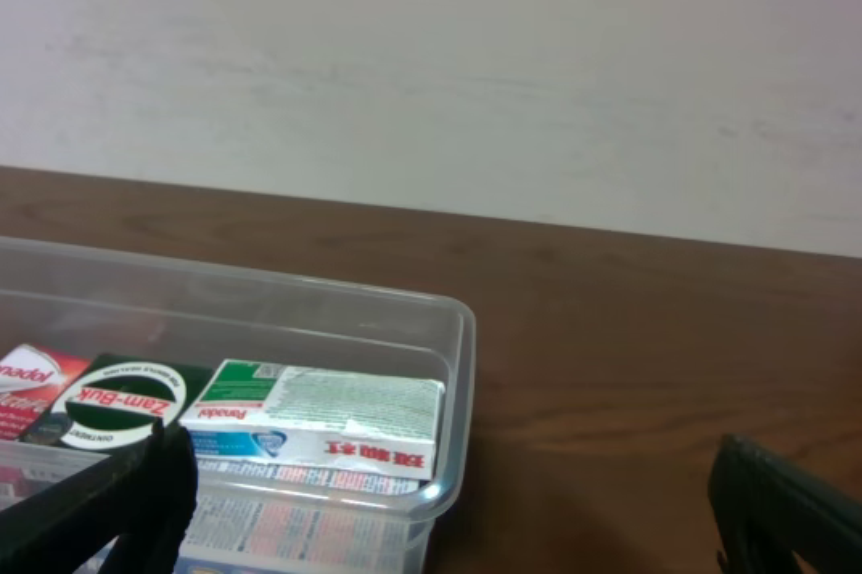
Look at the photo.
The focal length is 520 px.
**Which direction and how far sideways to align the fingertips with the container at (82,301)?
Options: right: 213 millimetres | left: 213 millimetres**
left: 213 millimetres

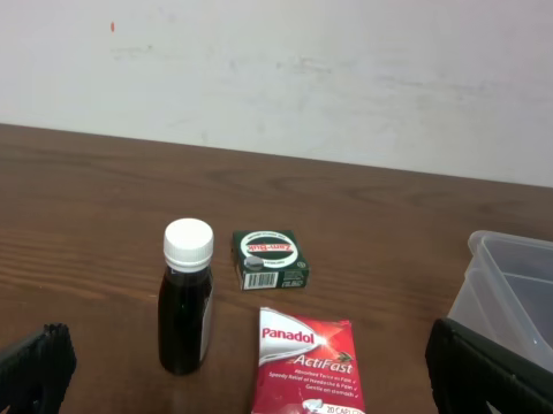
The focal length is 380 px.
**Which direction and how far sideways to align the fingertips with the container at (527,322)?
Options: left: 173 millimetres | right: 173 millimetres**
right: 173 millimetres

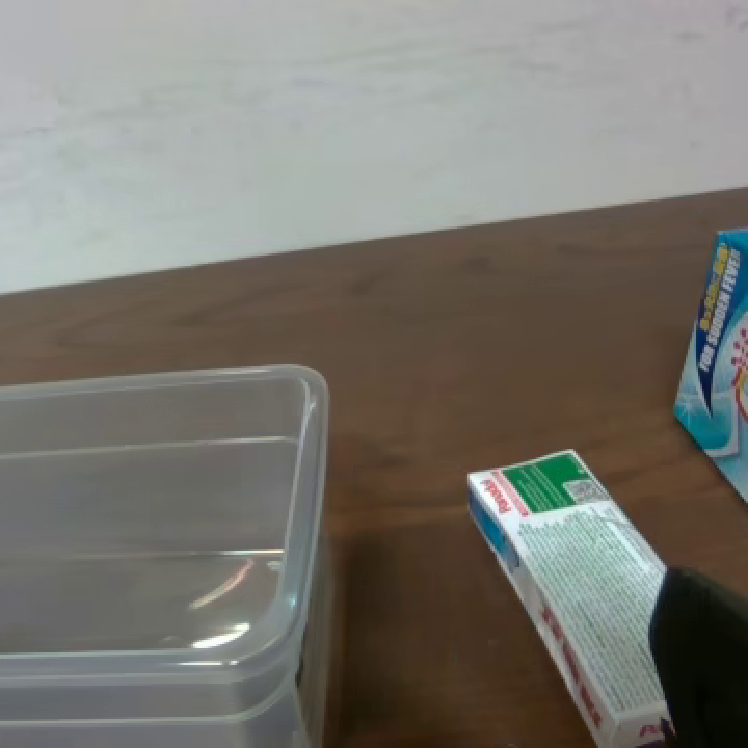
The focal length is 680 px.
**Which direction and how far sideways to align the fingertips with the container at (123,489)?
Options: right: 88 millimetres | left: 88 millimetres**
left: 88 millimetres

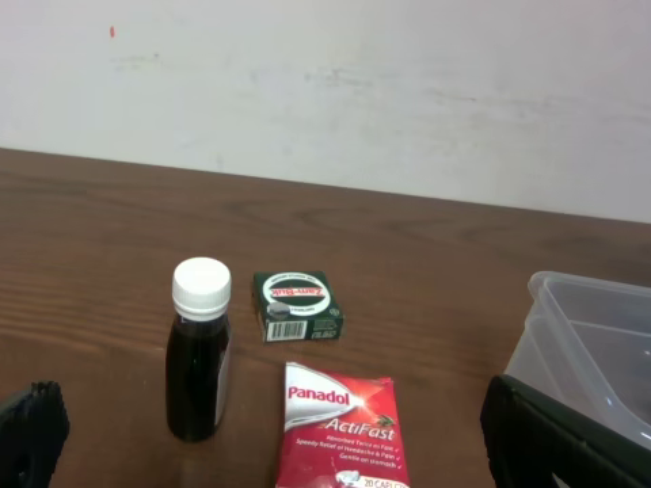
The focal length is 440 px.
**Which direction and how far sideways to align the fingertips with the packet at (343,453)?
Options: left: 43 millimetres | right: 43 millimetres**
right: 43 millimetres

